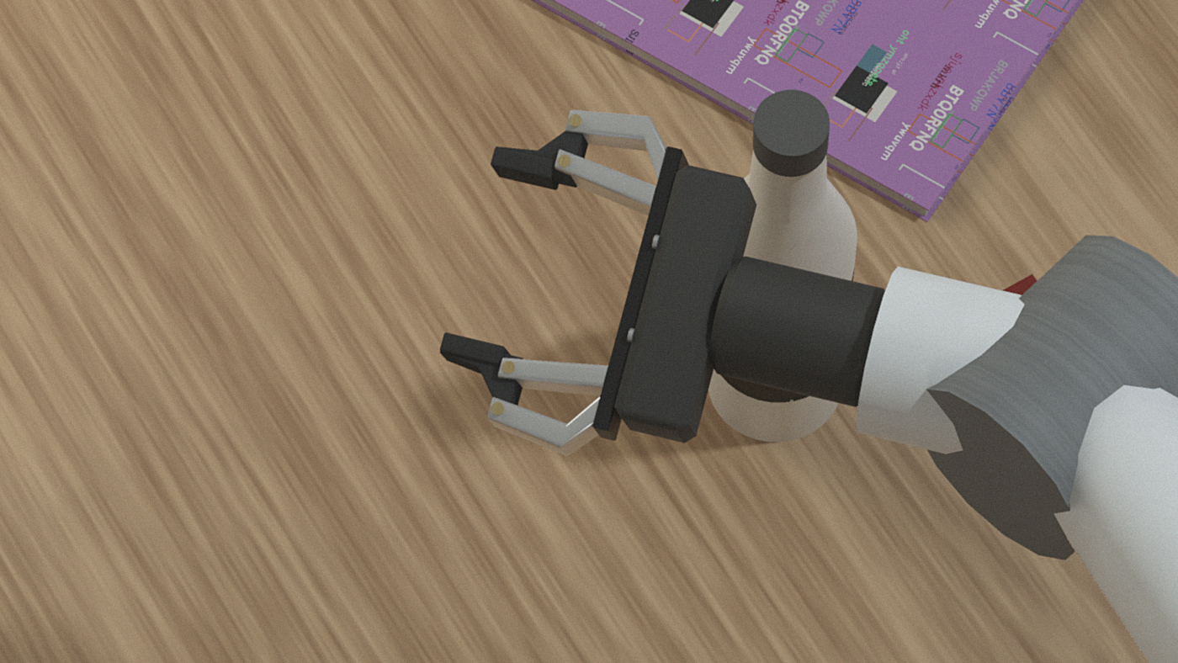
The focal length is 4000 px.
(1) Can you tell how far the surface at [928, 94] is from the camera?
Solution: Around 1.83 meters.
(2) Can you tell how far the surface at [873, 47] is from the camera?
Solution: Around 1.84 meters.
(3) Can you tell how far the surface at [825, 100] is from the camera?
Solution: Around 1.83 meters.
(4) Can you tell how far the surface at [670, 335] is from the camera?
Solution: Around 1.38 meters.
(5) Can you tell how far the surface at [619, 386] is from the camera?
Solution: Around 1.38 meters.
